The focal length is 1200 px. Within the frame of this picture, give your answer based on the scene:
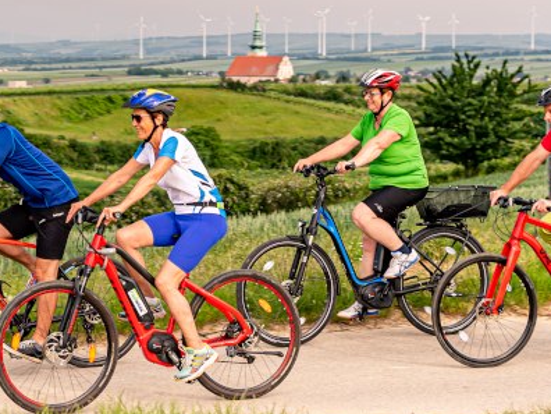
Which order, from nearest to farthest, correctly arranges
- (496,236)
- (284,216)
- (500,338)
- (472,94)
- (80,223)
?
1. (80,223)
2. (500,338)
3. (496,236)
4. (284,216)
5. (472,94)

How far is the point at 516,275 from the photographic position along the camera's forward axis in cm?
866

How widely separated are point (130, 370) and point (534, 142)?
204ft

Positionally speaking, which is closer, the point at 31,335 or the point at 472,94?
the point at 31,335

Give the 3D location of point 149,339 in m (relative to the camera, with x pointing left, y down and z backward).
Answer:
(0.75, 0.79, -7.17)

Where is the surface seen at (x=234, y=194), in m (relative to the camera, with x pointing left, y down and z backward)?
(1.95, -0.59, -57.00)

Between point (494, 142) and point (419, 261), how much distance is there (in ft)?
171

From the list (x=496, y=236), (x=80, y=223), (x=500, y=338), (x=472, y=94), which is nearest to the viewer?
(x=80, y=223)

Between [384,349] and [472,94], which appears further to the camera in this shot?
[472,94]

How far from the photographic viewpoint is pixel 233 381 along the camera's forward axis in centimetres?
760

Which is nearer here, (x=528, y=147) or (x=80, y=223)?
(x=80, y=223)

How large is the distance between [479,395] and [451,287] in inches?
54.7

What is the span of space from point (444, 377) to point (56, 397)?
259 cm

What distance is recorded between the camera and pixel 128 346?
811 centimetres

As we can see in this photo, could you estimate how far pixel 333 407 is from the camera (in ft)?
23.3

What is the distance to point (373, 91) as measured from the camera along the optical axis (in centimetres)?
879

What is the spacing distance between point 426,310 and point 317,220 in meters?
1.32

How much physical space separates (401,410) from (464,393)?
660 millimetres

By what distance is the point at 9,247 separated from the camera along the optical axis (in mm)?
8040

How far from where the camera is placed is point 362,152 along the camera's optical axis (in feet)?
27.8

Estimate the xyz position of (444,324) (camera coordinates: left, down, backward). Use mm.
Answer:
(-1323, 916, -9502)

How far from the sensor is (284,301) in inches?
295

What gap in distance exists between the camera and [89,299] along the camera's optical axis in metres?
6.98
